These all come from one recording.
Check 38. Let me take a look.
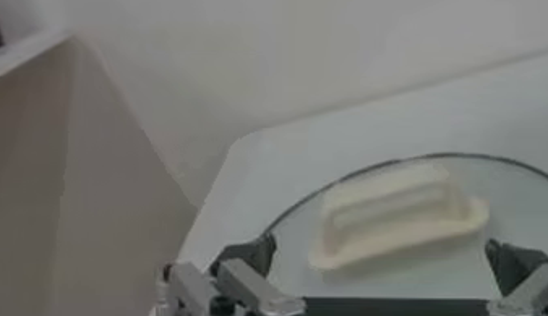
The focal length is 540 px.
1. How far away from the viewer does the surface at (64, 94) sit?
77.4 cm
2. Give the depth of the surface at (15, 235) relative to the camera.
90.8 cm
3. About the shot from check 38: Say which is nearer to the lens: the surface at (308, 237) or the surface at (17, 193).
the surface at (308, 237)
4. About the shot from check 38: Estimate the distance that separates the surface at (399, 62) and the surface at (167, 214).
41.5 cm
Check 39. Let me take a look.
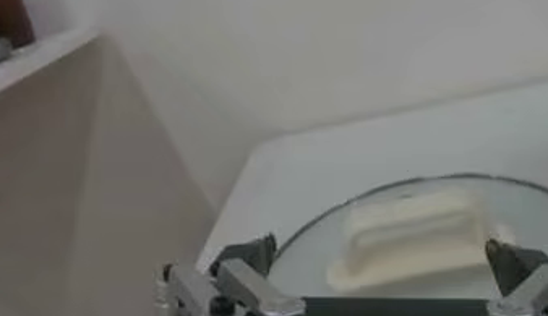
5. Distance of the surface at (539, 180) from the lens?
44.4 cm
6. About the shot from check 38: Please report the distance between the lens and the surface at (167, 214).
84.0 cm
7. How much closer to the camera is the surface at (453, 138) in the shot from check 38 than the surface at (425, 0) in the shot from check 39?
8.7 cm
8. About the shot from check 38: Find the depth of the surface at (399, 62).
66.5 cm
